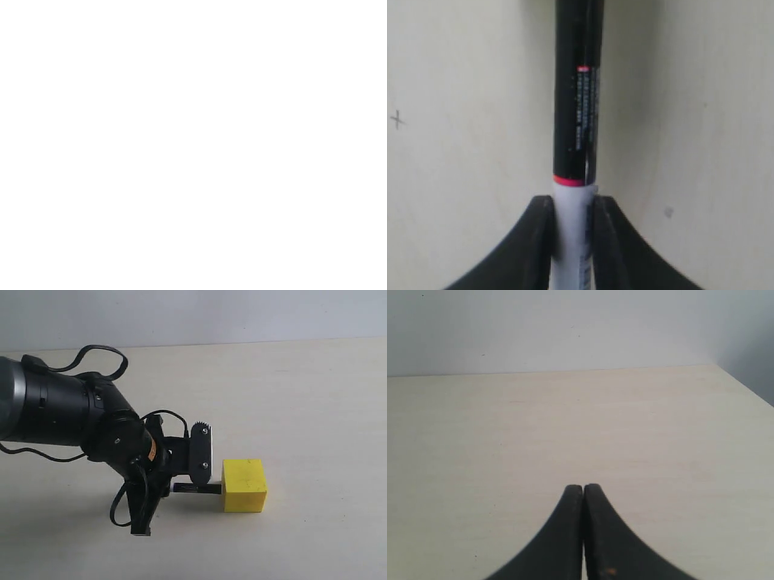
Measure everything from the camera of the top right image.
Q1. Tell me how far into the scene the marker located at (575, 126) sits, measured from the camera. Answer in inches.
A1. 4 inches

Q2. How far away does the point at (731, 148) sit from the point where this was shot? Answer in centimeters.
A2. 13 centimeters

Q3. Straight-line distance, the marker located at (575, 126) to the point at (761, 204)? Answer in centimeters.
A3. 8 centimeters

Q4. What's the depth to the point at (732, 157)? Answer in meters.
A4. 0.13 meters

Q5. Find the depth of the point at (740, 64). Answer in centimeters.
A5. 12 centimeters

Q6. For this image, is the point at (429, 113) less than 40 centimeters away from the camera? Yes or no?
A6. yes

